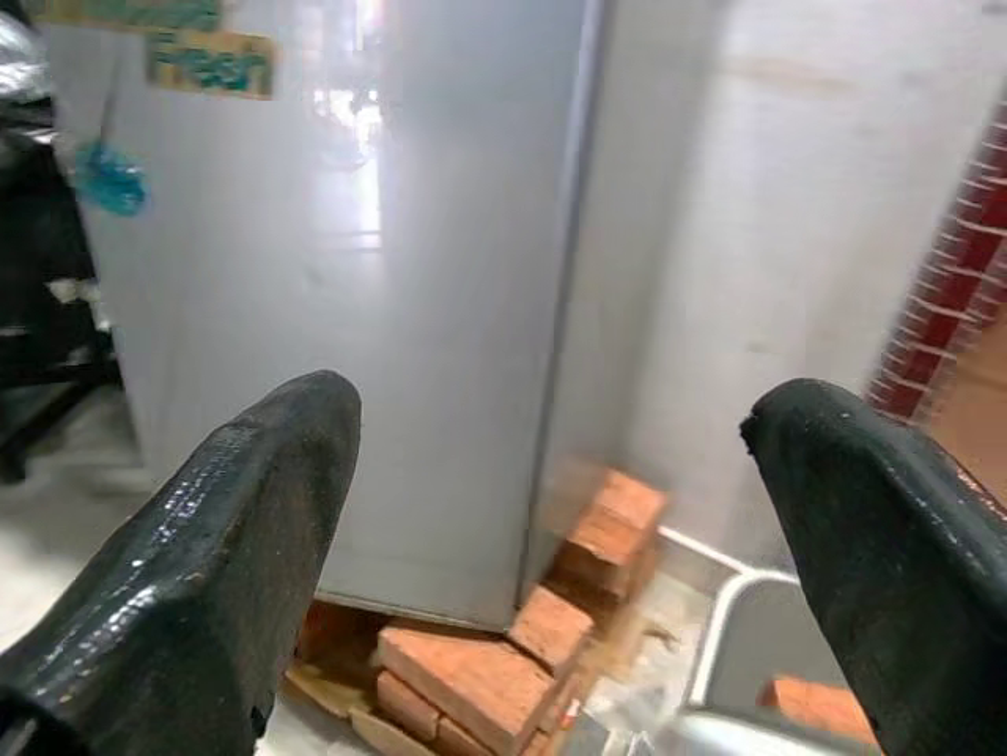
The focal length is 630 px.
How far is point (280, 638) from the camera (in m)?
0.08
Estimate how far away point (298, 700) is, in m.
0.91
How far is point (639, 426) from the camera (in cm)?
102.7
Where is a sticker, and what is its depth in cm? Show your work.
Location: (228, 63)
Endpoints: (207, 94), (213, 33)
Apparent size = √((213 - 207)² + (94 - 33)²) = 61 px
Physical size ≈ 4.2 cm
Depth = focal length · physical size / apparent size = 630 · 4.2 / 61 = 43.4 cm
